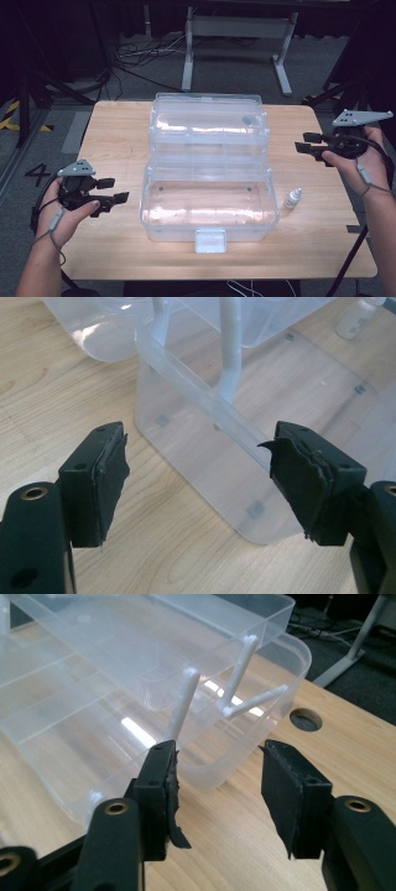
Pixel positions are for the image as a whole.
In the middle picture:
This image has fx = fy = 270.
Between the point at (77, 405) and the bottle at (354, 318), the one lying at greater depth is the bottle at (354, 318).
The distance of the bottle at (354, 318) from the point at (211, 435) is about 374 mm.
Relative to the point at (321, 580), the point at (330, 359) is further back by 172 mm.
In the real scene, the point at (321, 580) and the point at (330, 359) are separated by 300 mm, point to point.
